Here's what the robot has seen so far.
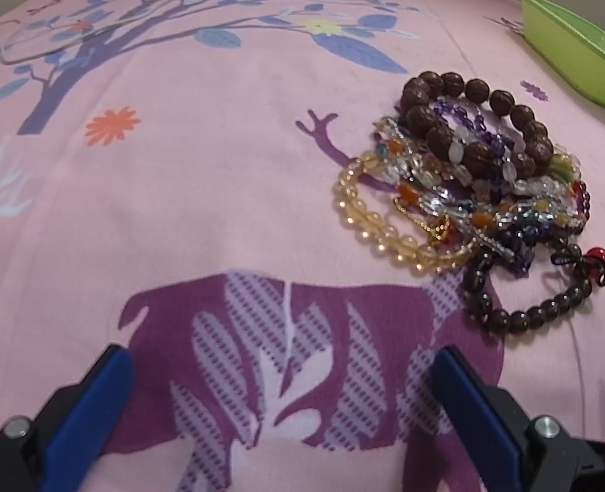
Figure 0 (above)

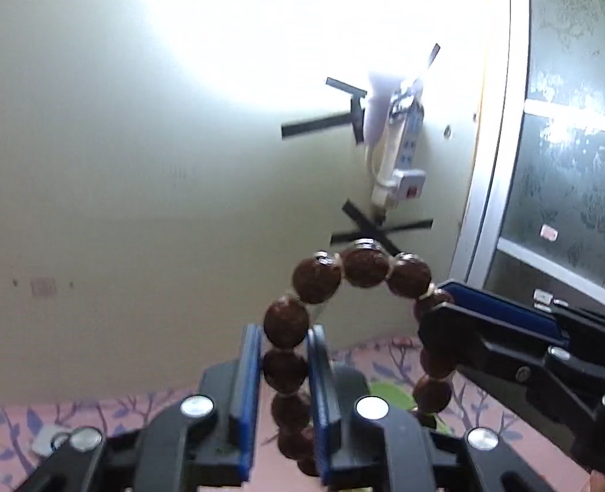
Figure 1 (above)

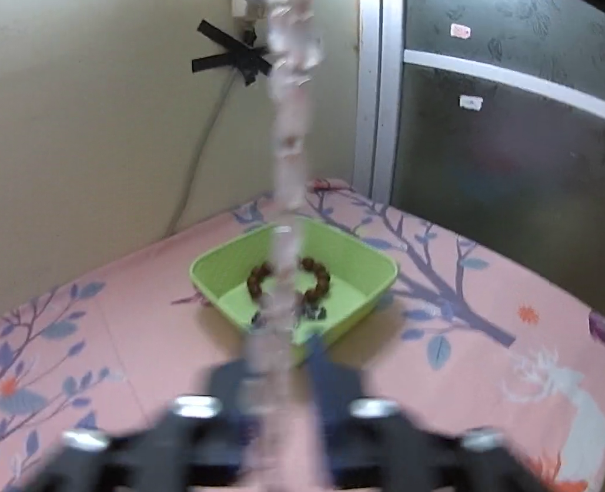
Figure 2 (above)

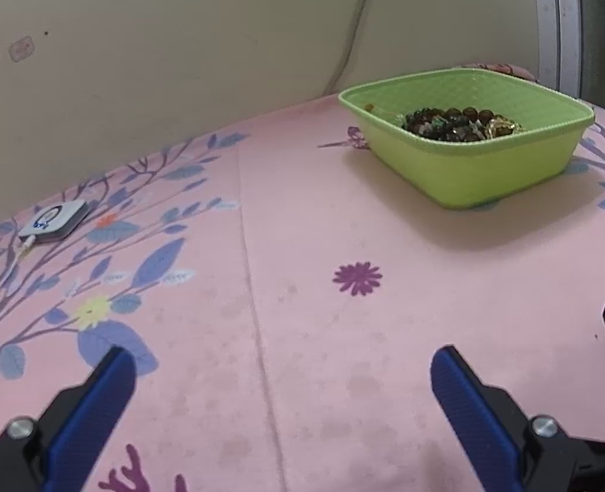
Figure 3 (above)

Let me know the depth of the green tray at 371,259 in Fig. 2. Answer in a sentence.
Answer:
The distance from the camera to the green tray at 371,259 in Fig. 2 comes out to 402 mm.
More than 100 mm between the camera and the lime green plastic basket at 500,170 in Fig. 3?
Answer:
yep
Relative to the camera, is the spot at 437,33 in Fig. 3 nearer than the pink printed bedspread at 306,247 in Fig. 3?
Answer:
nope
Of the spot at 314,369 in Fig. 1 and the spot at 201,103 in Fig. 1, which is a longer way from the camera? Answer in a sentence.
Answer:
Comparing how far the spot at 314,369 in Fig. 1 and the spot at 201,103 in Fig. 1 are from the camera, the farther is the spot at 201,103 in Fig. 1.
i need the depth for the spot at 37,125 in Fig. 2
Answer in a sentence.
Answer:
The spot at 37,125 in Fig. 2 has a depth from the camera of 314 mm.
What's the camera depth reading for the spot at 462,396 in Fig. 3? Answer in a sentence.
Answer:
The camera is separated from the spot at 462,396 in Fig. 3 by 87 mm.
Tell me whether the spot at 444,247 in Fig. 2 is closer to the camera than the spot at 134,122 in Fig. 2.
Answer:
nope
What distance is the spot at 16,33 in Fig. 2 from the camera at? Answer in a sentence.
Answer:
From where the picture was taken, the spot at 16,33 in Fig. 2 is about 246 mm away.
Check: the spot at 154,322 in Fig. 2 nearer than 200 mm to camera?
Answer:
nope
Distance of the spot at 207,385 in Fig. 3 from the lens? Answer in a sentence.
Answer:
The camera sees the spot at 207,385 in Fig. 3 at a depth of 159 mm.
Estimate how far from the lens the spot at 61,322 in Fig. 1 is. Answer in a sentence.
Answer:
The spot at 61,322 in Fig. 1 lies at roughly 405 mm from the camera.
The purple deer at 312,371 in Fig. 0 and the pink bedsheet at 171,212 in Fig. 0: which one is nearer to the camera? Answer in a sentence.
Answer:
Between the purple deer at 312,371 in Fig. 0 and the pink bedsheet at 171,212 in Fig. 0, the one closer to the camera is the purple deer.
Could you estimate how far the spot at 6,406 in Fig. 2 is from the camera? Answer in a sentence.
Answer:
Along the camera's viewing axis, the spot at 6,406 in Fig. 2 is 252 mm out.
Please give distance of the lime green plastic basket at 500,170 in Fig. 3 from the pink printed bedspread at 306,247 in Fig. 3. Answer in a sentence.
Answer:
Measured in 3D, the distance from the lime green plastic basket at 500,170 in Fig. 3 to the pink printed bedspread at 306,247 in Fig. 3 is 133 mm.
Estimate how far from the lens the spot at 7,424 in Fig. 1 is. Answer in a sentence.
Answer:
In camera coordinates, the spot at 7,424 in Fig. 1 has a depth of 366 mm.
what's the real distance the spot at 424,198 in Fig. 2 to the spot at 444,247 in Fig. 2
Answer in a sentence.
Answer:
The Euclidean distance from the spot at 424,198 in Fig. 2 to the spot at 444,247 in Fig. 2 measures 196 mm.
